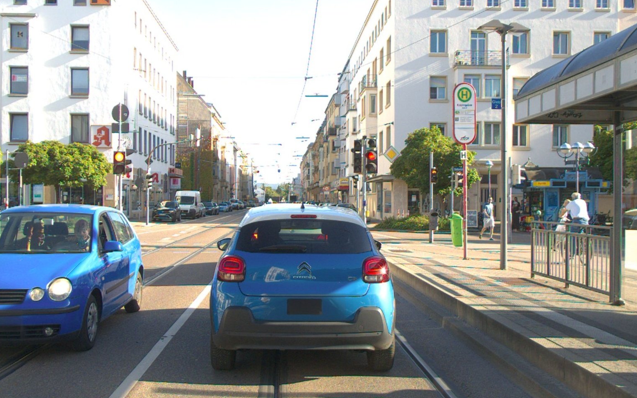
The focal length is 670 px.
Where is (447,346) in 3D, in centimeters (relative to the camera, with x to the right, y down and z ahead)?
(140, 152, 730)

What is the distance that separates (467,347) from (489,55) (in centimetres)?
4467

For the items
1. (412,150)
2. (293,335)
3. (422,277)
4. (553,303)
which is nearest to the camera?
(293,335)

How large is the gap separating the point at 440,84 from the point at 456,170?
40.7ft

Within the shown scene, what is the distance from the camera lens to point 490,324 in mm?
7379

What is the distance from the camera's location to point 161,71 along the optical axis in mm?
65764

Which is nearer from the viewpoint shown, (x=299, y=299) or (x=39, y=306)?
(x=299, y=299)

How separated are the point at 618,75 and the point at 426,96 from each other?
4338 cm

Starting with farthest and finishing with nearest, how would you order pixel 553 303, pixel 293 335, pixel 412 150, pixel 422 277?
pixel 412 150 → pixel 422 277 → pixel 553 303 → pixel 293 335

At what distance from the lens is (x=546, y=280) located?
36.3ft

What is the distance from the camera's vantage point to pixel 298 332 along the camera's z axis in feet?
18.7

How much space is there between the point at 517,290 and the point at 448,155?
2961cm

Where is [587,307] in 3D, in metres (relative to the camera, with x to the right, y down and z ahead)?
(3.22, 1.23, 8.14)

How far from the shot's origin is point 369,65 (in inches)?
2450

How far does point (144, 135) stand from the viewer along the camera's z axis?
57483 mm

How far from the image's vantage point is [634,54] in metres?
5.90

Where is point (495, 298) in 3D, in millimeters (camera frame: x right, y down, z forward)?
(2225, 1198, 8532)

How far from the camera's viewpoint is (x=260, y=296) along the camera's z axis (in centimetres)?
577

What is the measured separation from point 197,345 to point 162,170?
61.3 m

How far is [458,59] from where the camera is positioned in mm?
48894

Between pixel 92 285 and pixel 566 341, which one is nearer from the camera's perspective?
pixel 566 341

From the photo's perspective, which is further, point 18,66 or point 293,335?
point 18,66

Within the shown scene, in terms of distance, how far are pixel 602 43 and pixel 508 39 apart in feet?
21.7
